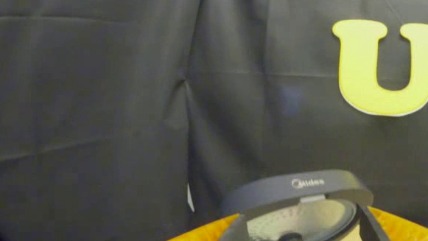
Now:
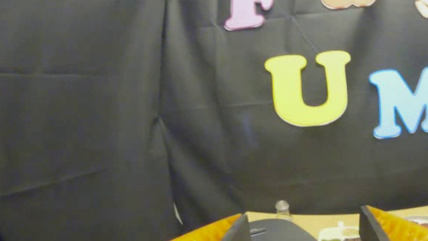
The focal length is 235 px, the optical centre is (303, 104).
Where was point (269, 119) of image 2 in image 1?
[329, 98]
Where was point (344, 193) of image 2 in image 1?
[400, 204]
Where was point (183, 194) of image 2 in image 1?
[201, 180]
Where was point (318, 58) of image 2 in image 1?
[403, 29]
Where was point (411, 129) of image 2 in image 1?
out of view
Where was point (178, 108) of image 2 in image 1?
[211, 72]
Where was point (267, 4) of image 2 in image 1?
out of view
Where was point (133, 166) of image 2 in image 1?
[141, 140]
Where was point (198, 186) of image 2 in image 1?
[221, 171]
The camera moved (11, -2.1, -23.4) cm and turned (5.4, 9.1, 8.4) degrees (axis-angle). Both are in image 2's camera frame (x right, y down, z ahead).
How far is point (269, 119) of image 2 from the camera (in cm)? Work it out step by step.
In image 1: (329, 98)
Lens distortion: small
Without the rotation = (329, 98) rotated by (-5.4, -9.1, -8.4) degrees = (292, 119)
Disparity in x = 292 − 269 = 23 px
Pixels from centre = 292 − 303 = -11 px
Depth = (focal length × move right − pixels from centre × move ahead) ÷ disparity = (235 × 11 − (-11) × (-23.4)) ÷ 23 = (2585 − 257.4) ÷ 23 = 2327.6 ÷ 23 = 101.2 cm
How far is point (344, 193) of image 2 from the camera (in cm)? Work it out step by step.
In image 1: (400, 204)
Lens distortion: too large to triangulate
Estimated depth ≈ 96.9 cm
